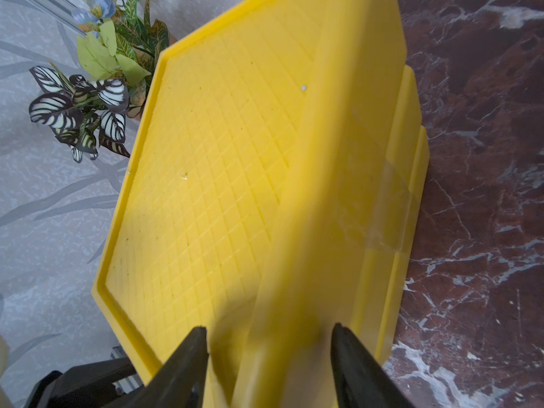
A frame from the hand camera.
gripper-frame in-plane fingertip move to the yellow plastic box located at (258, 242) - Left by 0.005 meters, then up by 0.034 meters.
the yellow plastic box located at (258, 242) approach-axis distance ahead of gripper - 0.014 meters.
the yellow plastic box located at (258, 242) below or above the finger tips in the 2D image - Above.
